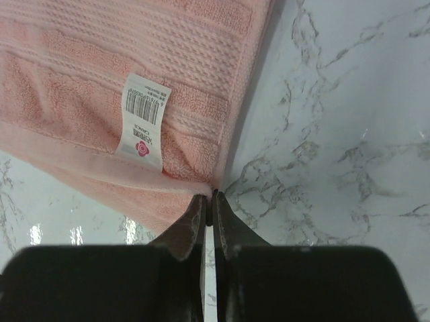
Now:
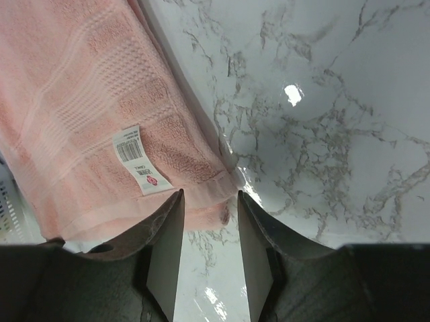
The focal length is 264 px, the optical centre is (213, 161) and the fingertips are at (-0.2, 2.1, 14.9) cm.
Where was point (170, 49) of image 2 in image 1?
[256, 82]
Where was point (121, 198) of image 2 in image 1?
[73, 139]
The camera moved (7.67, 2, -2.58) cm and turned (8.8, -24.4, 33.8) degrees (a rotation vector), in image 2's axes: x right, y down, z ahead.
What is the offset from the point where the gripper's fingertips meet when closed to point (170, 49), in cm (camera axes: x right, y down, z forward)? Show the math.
Same point in image 1: (256, 82)
Lens distortion: small
Without the rotation = (256, 82) rotated by (-8.8, 24.4, -33.8) degrees = (328, 70)
Shift in x = 328 - 170 = 158 px
Pixels from centre = 328 - 213 = 115 px
Depth = (focal length × move right - pixels from centre × move ahead) / shift = (264 × 7.67 - 115 × (-2.58)) / 158 = (2024.88 - (-296.7)) / 158 = 2321.58 / 158 = 14.7 cm
Right of the camera = (x - centre x) × depth / focal length = (170 - 213) × 14.7 / 264 = -2.4 cm
Down from the camera = (y - centre y) × depth / focal length = (49 - 161) × 14.7 / 264 = -6.2 cm
Offset = (right, down, depth) - fingertips = (-2.4, -6.2, 14.7) - (-0.2, 2.1, 14.9) = (-2.2, -8.3, -0.2) cm
Would the fingertips close on that exact spot? no
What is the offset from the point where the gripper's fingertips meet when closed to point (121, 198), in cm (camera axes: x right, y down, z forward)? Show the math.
Same point in image 1: (73, 139)
Lens distortion: small
Without the rotation = (73, 139) rotated by (-8.8, 24.4, -33.8) degrees = (211, 221)
Shift in x = 211 - 121 = 90 px
Pixels from centre = 211 - 213 = -2 px
Depth = (focal length × move right - pixels from centre × move ahead) / shift = (264 × 7.67 - (-2) × (-2.58)) / 90 = (2024.88 - 5.16) / 90 = 2019.72 / 90 = 22.4 cm
Right of the camera = (x - centre x) × depth / focal length = (121 - 213) × 22.4 / 264 = -7.8 cm
Down from the camera = (y - centre y) × depth / focal length = (198 - 161) × 22.4 / 264 = 3.1 cm
Offset = (right, down, depth) - fingertips = (-7.8, 3.1, 22.4) - (-0.2, 2.1, 14.9) = (-7.6, 1.0, 7.5) cm
Would the fingertips close on that exact spot? no
